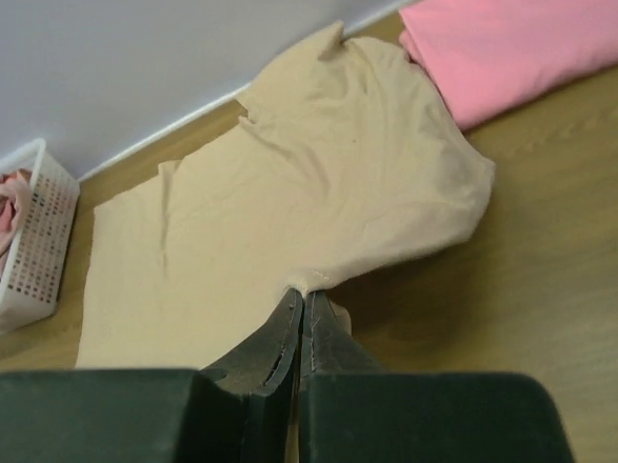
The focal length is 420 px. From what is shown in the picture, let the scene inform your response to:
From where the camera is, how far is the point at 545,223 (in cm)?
36.5

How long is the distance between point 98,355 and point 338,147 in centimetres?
44.0

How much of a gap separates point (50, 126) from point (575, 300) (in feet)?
2.704

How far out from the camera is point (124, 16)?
583mm

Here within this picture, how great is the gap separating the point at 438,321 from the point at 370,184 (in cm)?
16.8

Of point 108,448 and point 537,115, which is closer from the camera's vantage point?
point 108,448

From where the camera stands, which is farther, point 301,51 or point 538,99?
point 301,51

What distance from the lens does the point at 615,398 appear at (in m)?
0.291

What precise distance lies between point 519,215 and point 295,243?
24.2 centimetres

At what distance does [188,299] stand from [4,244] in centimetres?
32.6

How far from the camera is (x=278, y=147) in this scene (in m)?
0.579

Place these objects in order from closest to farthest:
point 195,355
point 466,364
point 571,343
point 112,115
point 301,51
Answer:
point 571,343 < point 466,364 < point 195,355 < point 301,51 < point 112,115

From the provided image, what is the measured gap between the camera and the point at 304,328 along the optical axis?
0.335 feet

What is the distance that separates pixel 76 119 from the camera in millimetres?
732

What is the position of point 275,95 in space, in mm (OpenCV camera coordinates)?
(-50, -202, 623)

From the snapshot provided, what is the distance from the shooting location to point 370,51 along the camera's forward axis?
1.775ft

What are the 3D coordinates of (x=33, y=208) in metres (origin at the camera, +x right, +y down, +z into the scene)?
(-0.451, -0.037, 0.689)

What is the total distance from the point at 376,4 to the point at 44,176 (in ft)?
2.005

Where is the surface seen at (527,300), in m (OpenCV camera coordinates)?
(0.187, 0.059, 0.347)

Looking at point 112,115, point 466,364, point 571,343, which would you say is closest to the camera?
point 571,343

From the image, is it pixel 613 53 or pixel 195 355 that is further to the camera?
pixel 195 355

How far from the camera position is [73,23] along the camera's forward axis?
1.924 feet

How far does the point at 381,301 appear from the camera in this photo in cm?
41.3
